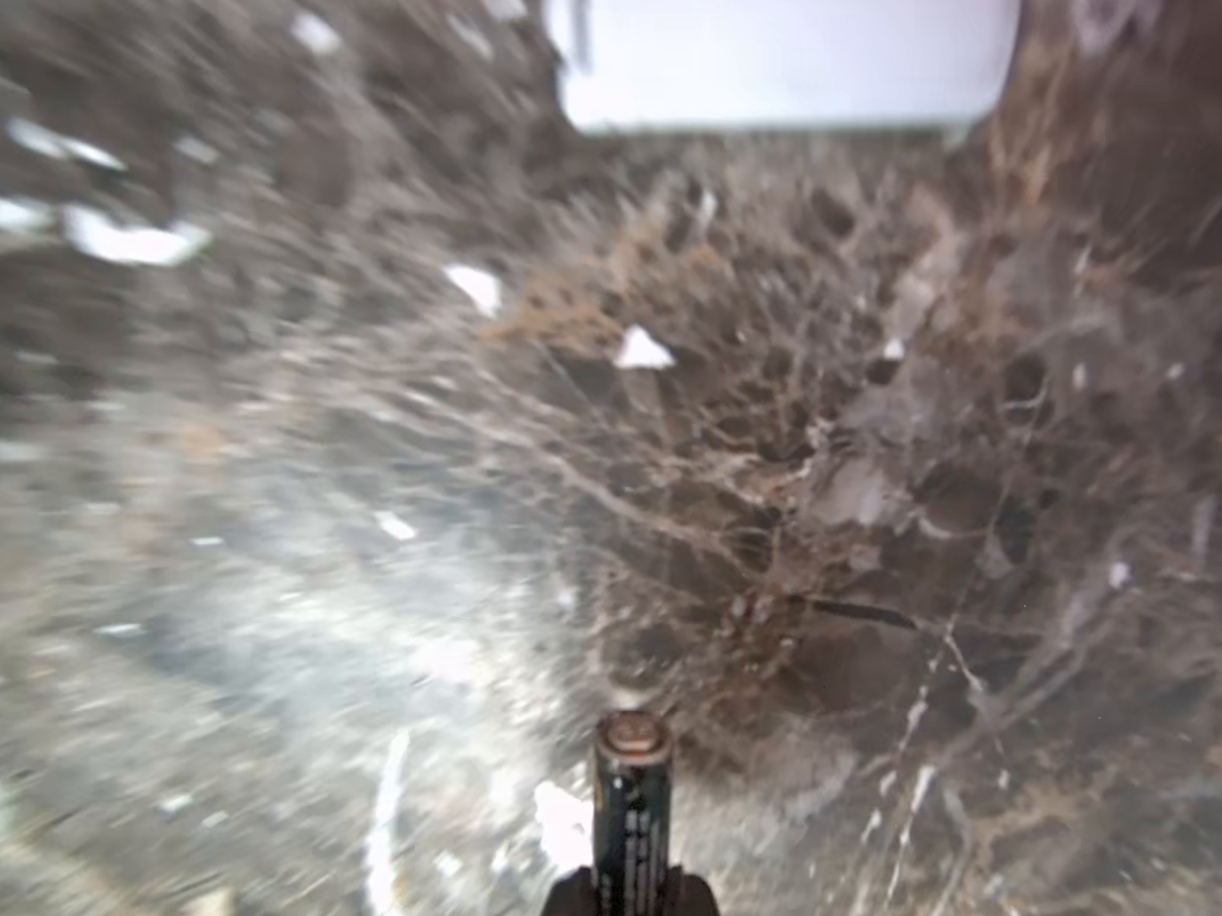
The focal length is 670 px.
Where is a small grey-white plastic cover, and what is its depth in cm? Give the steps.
Position in the image: (718, 24)
Opposite edges: (546, 25), (1018, 25)
Size in the image = 1018 - 546 = 472 px
Physical size ~ 6.3 cm
Depth = focal length * physical size / size in the image = 670 * 6.3 / 472 = 8.9 cm
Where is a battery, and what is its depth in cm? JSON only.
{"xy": [632, 738], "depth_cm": 7.8}
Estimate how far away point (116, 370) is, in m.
0.114
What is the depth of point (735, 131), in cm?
9.8
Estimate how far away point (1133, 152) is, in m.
0.094
